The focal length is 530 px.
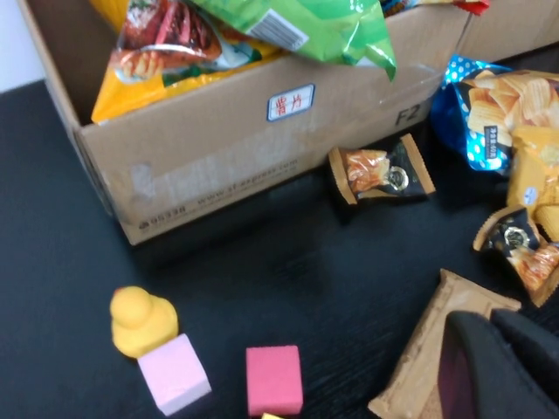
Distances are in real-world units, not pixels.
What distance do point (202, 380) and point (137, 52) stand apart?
0.716 feet

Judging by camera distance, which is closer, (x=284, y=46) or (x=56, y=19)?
(x=284, y=46)

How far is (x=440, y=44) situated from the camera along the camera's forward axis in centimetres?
42.9

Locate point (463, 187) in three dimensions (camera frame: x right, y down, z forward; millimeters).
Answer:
(174, -28, 496)

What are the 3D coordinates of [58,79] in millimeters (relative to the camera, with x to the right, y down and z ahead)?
(-141, -89, 344)

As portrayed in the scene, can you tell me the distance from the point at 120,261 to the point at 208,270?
73 mm

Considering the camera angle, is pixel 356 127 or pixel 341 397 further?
pixel 356 127

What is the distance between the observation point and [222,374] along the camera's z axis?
394 millimetres

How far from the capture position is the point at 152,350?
386 millimetres

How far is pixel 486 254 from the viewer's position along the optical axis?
18.00 inches

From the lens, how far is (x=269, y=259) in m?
0.45

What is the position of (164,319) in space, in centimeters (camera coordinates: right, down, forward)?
(-8.3, 7.7, 39.4)

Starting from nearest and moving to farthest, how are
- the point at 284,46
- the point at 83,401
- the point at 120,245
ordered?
the point at 284,46
the point at 83,401
the point at 120,245

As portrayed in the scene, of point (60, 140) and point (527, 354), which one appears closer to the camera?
point (527, 354)

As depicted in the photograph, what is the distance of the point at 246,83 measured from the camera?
35.3cm

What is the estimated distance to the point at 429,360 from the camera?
0.39 m

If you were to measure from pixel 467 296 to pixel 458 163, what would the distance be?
5.83 inches

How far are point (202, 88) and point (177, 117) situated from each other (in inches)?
0.97

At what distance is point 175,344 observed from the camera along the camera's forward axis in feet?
1.23

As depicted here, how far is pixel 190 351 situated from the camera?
372 mm

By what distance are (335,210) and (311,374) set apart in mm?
151

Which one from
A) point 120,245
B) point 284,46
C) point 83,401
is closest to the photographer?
point 284,46

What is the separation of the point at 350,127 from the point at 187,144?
164 millimetres
